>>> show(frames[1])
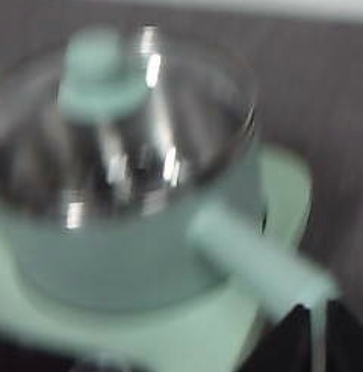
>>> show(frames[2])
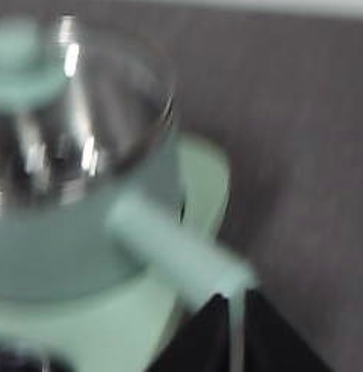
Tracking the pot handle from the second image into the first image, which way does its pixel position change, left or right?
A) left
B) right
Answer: B
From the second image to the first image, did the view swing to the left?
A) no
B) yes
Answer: B
